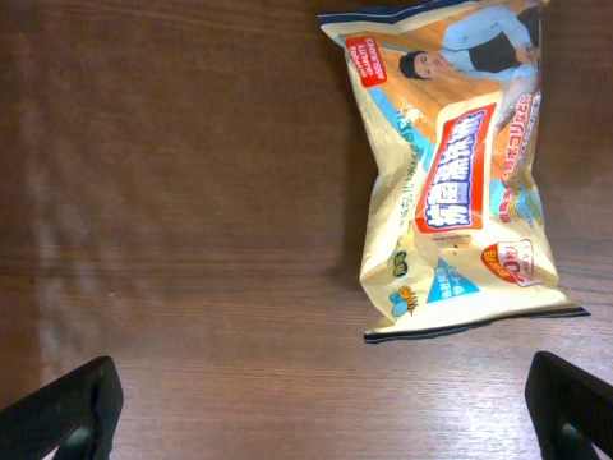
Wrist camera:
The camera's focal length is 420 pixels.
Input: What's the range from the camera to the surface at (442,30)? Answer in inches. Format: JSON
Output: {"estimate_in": 8.9}
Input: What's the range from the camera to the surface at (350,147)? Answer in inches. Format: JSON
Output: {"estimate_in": 10.7}
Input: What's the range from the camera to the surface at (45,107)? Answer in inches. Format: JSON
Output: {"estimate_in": 10.4}
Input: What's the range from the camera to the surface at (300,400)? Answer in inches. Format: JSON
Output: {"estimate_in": 12.2}
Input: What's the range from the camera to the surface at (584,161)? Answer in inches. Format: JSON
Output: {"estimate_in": 10.8}
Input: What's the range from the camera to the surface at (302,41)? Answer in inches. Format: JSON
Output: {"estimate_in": 10.2}
